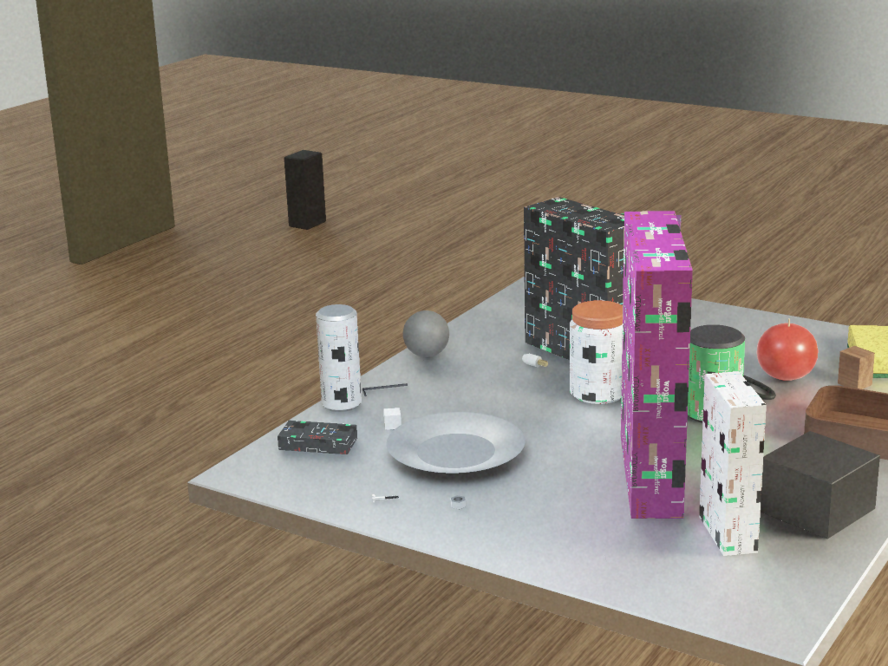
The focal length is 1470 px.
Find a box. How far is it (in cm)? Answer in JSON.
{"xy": [732, 462], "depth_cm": 152.8}
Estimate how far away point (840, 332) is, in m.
2.145
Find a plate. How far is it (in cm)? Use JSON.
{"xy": [455, 442], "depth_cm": 183.5}
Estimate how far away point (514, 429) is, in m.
1.837
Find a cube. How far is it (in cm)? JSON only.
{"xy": [392, 418], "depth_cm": 187.8}
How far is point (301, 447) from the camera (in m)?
1.830
